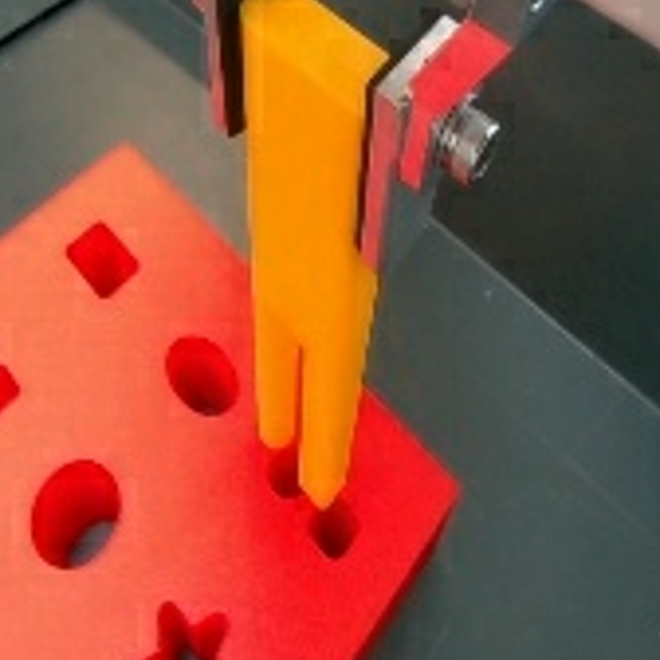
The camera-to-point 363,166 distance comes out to 5 in.
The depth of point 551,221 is 13 in.
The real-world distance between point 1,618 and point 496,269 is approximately 11 in.
